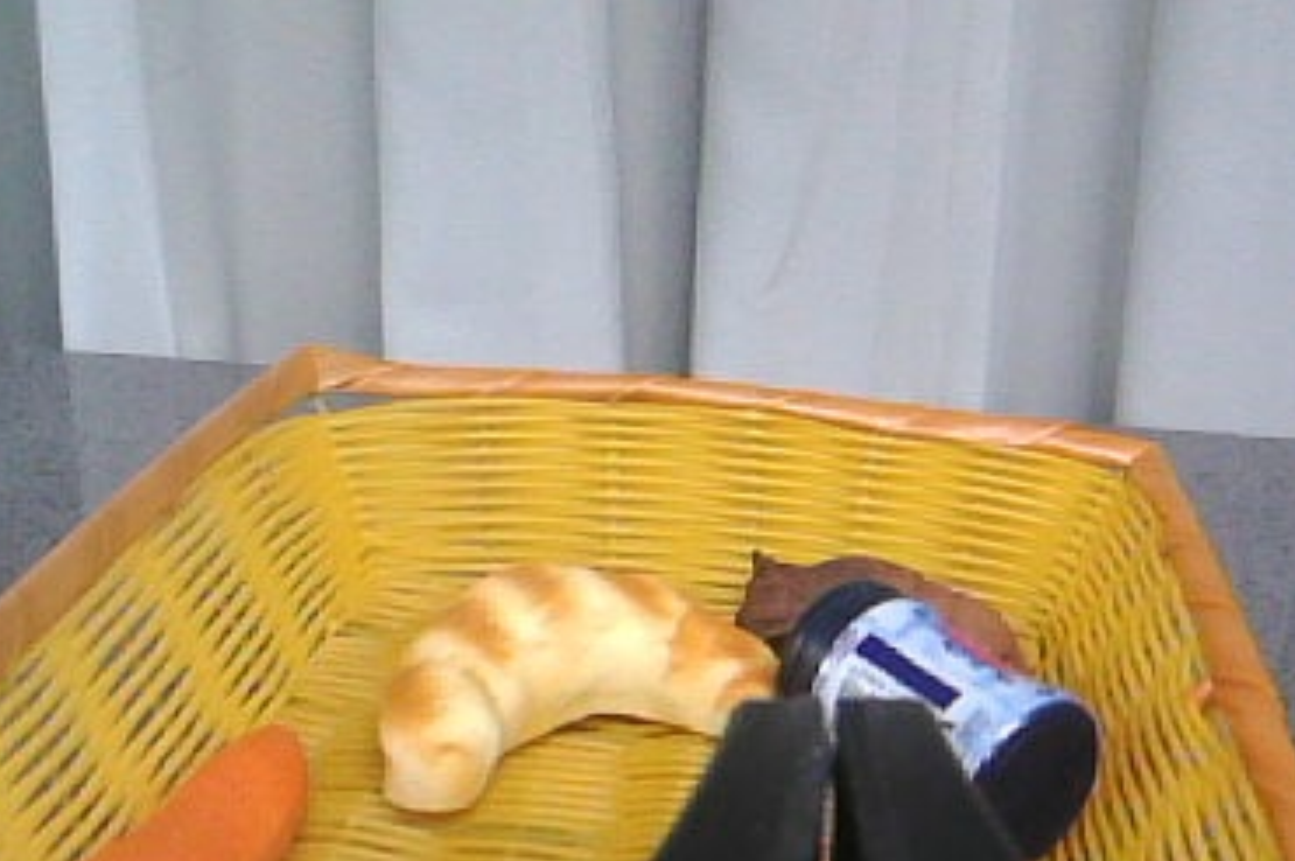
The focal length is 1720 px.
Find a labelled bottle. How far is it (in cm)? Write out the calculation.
Location: (866, 638)
Endpoints: (807, 612), (1085, 800)
Size in pixels = sqrt((1085 - 807)^2 + (800 - 612)^2) = 336 px
Actual size: about 8.7 cm
Distance = focal length * actual size / size in pixels = 1720 * 8.7 / 336 = 44.5 cm
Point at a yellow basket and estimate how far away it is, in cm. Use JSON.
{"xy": [246, 586], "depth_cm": 47.3}
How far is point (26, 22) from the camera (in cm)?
70.3
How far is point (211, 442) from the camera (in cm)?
48.3
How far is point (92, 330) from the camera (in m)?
0.729
